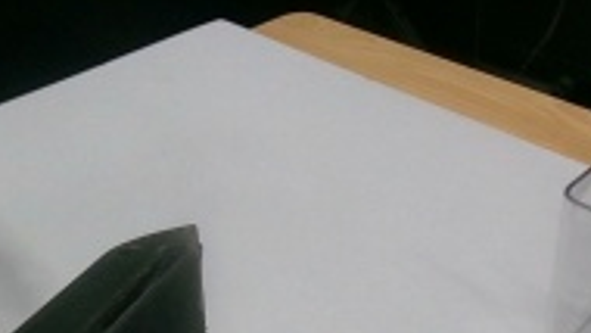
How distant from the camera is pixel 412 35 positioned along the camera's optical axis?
1.607 metres

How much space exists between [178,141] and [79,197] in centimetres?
7.9

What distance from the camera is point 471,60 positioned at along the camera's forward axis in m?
1.600

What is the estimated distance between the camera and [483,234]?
369 millimetres

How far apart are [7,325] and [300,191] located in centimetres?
17.5

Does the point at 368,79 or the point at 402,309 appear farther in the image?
the point at 368,79

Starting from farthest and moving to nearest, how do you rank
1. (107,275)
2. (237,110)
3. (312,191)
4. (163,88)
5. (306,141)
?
(163,88), (237,110), (306,141), (312,191), (107,275)

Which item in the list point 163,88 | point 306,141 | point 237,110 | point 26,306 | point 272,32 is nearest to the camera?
point 26,306

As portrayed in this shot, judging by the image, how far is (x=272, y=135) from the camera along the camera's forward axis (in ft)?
1.600

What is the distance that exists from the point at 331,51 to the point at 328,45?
0.016 metres

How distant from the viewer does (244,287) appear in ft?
1.179

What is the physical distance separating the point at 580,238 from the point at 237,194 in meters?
0.244

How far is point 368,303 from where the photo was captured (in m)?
0.338

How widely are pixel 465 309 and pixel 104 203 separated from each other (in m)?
0.237

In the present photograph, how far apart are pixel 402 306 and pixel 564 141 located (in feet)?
0.706

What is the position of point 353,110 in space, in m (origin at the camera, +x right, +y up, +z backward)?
(0.044, 0.040, -0.503)

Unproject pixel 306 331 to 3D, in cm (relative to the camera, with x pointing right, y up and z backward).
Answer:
(0.6, -8.1, -32.8)

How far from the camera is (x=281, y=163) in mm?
456

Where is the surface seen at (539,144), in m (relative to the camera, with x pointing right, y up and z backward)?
(0.176, 0.016, -0.471)

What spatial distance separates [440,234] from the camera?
1.229 feet

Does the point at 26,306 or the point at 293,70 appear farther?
the point at 293,70

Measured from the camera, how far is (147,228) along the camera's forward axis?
0.414m

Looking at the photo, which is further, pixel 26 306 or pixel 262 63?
pixel 262 63
